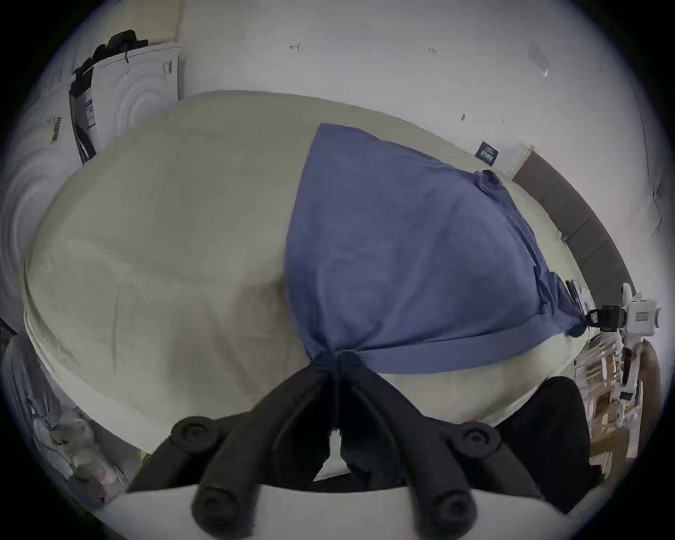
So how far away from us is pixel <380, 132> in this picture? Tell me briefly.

Roughly 0.467 m from the viewpoint.

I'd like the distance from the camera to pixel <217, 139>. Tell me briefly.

Looks like 0.261 m.

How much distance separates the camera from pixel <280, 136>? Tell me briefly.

It's about 0.302 m away.

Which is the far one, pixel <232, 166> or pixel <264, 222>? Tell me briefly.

It would be pixel <232, 166>.

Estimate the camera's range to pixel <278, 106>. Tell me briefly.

Close to 0.470 m.

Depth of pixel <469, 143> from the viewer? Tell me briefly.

It's 0.911 m away.

